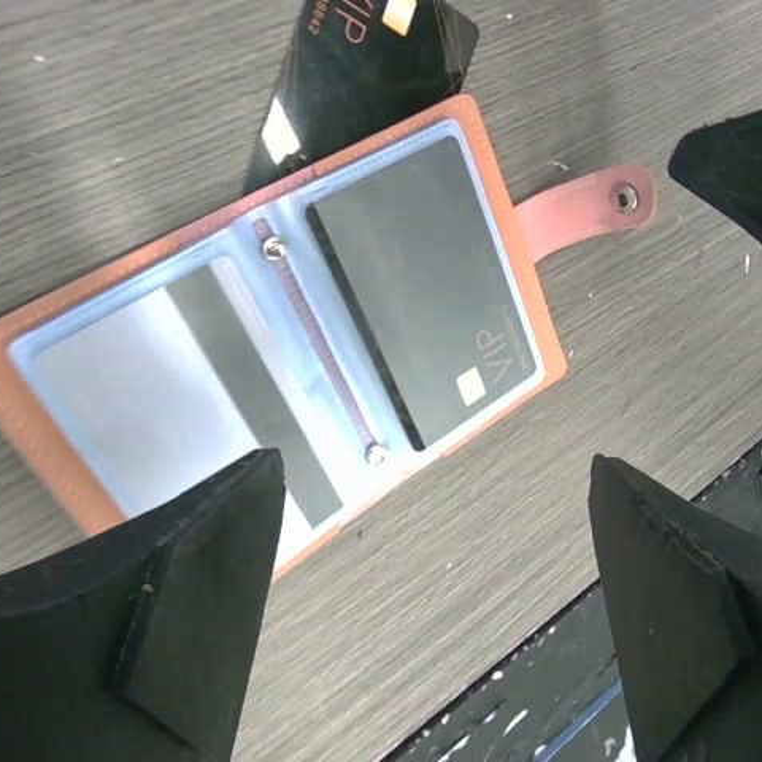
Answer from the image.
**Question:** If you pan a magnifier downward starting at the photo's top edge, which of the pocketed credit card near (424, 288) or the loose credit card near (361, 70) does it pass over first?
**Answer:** the loose credit card

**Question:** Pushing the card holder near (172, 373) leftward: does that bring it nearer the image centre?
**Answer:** no

